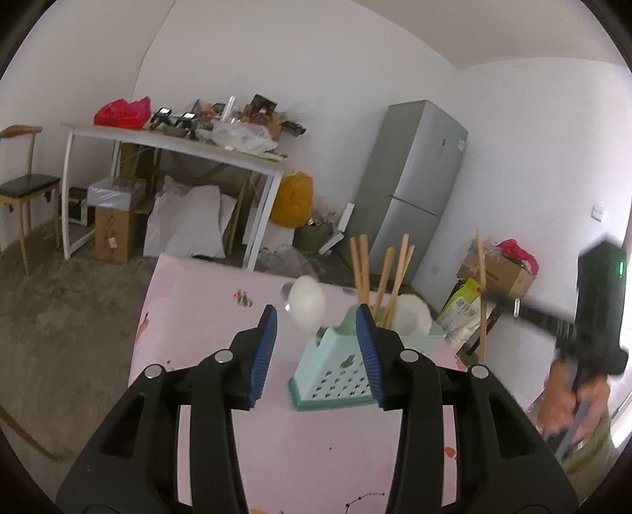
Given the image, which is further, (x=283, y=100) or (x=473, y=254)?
(x=283, y=100)

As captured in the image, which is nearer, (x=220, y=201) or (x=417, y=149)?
(x=220, y=201)

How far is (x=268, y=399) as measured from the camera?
270mm

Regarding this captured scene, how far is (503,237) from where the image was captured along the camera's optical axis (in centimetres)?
143.1

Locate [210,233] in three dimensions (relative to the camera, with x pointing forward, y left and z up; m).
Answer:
(1.431, 0.675, 0.114)

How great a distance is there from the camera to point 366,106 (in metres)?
2.017

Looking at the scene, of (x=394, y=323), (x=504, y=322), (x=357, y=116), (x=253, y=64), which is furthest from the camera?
(x=357, y=116)

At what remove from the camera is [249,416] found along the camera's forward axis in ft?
0.770

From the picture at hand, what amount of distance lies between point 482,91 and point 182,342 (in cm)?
288.0

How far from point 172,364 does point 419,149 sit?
6.579ft

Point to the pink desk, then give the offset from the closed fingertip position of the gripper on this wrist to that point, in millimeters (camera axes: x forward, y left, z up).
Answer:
(205, 316), offset (237, 187, -74)

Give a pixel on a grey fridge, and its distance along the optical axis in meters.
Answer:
[415,190], 1.840 meters

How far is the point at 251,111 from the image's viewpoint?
5.096 ft

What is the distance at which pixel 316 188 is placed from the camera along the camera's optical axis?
2225mm

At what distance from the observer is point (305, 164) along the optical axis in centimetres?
211.3

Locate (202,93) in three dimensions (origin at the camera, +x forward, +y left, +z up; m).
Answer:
(1.606, 0.998, 1.379)

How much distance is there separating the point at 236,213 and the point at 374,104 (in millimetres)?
1672

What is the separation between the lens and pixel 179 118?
108.3 cm

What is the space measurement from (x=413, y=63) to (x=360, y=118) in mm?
1017

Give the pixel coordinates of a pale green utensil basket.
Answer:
[336, 380]
